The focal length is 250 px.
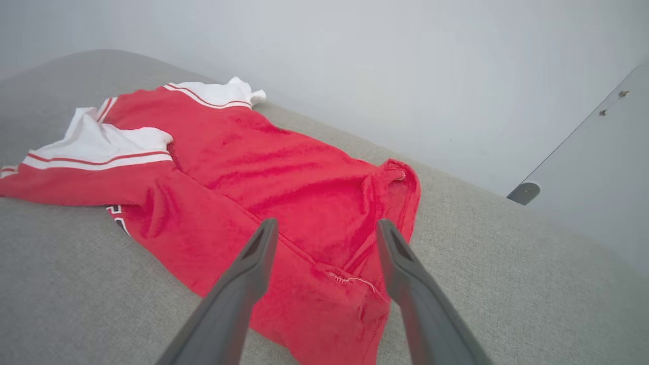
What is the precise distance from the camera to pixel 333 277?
21.6 cm

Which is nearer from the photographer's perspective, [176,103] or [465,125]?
[176,103]

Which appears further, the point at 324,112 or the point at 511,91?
the point at 324,112

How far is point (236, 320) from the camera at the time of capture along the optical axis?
2.60 inches

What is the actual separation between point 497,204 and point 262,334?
334mm

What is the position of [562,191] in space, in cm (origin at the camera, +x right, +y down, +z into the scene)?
(53.8, 2.2, 55.0)

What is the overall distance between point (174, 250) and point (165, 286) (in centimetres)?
3.1

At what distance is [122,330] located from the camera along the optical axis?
0.629 feet

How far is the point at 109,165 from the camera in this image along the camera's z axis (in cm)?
25.9

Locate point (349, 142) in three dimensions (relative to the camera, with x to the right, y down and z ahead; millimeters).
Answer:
(40, -59, 383)

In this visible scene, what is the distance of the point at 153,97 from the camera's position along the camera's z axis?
0.359 metres

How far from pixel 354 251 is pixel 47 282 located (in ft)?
0.900

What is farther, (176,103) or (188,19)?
(188,19)

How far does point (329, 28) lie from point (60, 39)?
0.939 meters

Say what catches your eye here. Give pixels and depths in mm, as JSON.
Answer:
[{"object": "garment", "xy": [264, 172], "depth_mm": 295}]

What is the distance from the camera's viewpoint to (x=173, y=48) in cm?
65.4

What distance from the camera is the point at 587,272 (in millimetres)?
290

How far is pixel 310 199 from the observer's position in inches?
11.09
